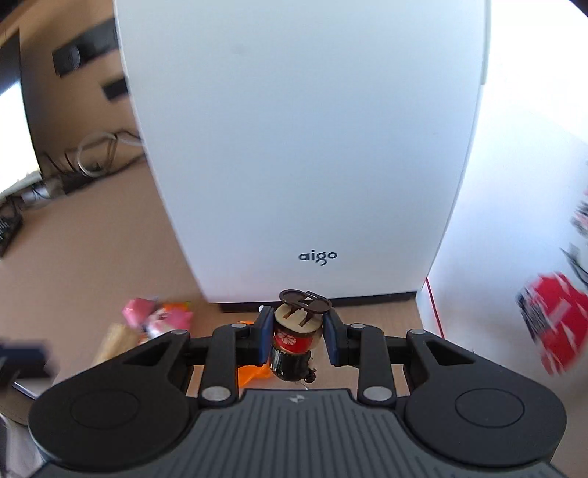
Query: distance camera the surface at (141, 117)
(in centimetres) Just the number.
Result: 13.9
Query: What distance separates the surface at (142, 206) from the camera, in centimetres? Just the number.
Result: 44.7
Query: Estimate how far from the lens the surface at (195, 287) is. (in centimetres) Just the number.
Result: 30.0
